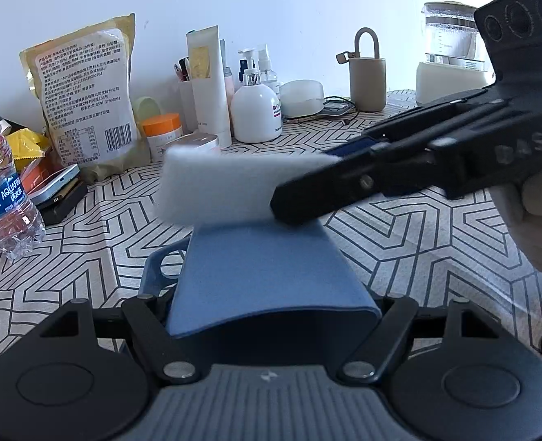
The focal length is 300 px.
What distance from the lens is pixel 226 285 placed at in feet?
0.301

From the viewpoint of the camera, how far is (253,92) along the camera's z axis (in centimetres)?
41.3

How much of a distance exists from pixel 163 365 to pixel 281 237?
6.9 centimetres

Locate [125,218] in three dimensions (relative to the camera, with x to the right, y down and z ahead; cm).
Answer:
(-15.4, -0.2, 29.8)

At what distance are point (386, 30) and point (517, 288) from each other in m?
0.730

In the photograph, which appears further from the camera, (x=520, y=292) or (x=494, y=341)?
(x=520, y=292)

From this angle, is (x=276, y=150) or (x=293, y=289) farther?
(x=276, y=150)

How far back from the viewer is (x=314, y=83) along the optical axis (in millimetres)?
481

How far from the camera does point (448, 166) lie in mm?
84

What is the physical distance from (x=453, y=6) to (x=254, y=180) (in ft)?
1.696

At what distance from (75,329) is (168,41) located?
528 mm

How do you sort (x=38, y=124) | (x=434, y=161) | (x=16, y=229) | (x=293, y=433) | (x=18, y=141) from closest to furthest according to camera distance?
(x=293, y=433), (x=434, y=161), (x=16, y=229), (x=18, y=141), (x=38, y=124)

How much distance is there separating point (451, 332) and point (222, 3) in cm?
60.5

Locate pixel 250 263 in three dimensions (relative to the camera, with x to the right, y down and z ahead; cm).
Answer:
(-0.7, 1.4, 10.1)

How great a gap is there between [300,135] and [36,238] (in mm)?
380

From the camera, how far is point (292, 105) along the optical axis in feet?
1.599

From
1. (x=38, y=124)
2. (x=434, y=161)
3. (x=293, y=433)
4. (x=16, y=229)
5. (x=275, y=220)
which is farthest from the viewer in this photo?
(x=38, y=124)

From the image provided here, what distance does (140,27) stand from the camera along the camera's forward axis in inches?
16.48

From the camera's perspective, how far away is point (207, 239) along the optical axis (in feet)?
0.395

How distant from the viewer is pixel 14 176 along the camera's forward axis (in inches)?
8.81

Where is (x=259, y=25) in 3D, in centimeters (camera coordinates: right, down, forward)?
(-2.1, -38.2, 51.3)

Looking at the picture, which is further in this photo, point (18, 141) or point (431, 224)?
point (18, 141)

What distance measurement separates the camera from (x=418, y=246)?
20.9 cm
